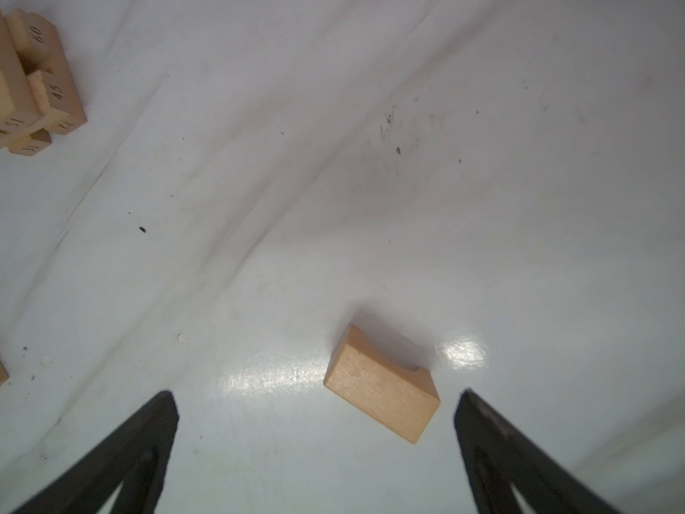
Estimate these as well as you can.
the surface at (178, 416)-the surface at (291, 287) closer to camera: the surface at (178, 416)
the surface at (319, 162) camera depth: 18 centimeters
distance between the surface at (436, 225) and the surface at (262, 193): 11 centimeters
d(the surface at (157, 27), the surface at (319, 162)): 15 centimeters
camera depth of the surface at (262, 193): 19 centimeters
distance from camera to the surface at (436, 225): 18 centimeters
point-to-point distance the surface at (116, 52)–the surface at (291, 287): 21 centimeters
